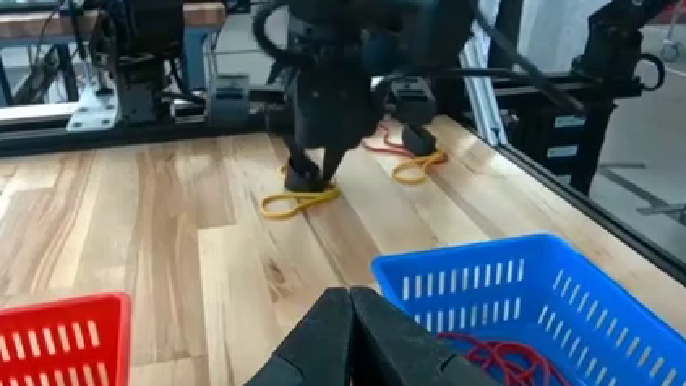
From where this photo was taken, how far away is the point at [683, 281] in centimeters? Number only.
36.8
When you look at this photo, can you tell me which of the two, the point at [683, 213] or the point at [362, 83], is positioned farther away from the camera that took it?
point at [683, 213]
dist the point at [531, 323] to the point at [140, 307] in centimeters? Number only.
24.3
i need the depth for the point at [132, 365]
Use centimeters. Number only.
28.4
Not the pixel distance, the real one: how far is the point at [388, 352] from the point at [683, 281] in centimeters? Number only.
37.2
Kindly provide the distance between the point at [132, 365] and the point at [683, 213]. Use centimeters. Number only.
240.0
